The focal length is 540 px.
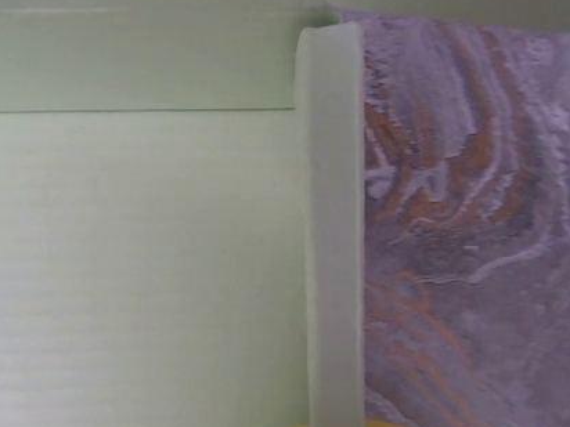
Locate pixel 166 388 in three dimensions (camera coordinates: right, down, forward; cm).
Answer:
(-2.4, 3.6, 11.0)

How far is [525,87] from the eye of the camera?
11.5 cm

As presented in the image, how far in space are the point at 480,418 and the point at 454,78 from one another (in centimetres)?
7.2

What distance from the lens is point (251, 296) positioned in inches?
4.38

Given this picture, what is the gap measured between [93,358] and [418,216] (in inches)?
2.87

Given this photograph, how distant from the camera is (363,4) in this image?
4.55 inches

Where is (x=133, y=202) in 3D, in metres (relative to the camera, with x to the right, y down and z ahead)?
(-0.031, -0.002, 0.114)

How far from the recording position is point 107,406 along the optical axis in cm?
11.0

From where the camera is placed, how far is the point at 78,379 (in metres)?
0.111

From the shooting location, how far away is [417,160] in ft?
0.372

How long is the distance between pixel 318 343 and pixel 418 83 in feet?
0.231

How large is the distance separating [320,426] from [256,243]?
52 millimetres

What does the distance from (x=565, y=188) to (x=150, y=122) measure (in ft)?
0.293

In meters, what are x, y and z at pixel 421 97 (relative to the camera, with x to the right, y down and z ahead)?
(0.029, -0.025, 0.115)

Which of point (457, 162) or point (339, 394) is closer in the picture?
point (339, 394)

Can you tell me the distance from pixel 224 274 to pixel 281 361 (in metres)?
0.021

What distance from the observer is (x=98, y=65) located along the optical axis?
11.3 cm

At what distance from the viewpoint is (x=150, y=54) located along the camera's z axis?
4.43 inches

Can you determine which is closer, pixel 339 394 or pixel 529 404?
pixel 339 394

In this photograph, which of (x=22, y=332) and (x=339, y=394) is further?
(x=22, y=332)

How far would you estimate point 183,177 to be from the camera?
4.50 inches
